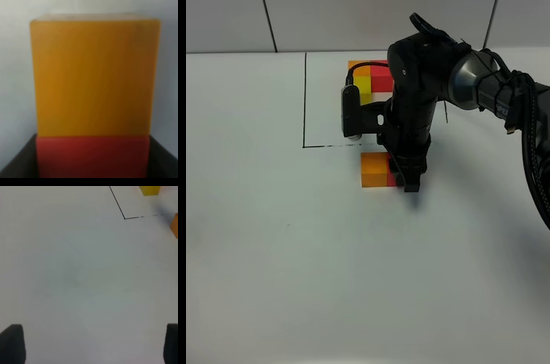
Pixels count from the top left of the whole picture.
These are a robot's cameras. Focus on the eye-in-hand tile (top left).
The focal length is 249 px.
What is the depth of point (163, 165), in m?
0.10
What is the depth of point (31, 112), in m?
0.13
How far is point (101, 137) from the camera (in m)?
0.10
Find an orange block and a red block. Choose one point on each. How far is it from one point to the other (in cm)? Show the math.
Orange block: pixel (94, 77), depth ≈ 8.9 cm
Red block: pixel (92, 157), depth ≈ 9.9 cm
Gap in the image plane ≈ 3.2 cm
Depth gap = 9.9 - 8.9 = 1.0 cm
Total distance = sqrt(gap in the image plane^2 + depth gap^2) = sqrt(3.2^2 + 1.0^2) = 3.4 cm
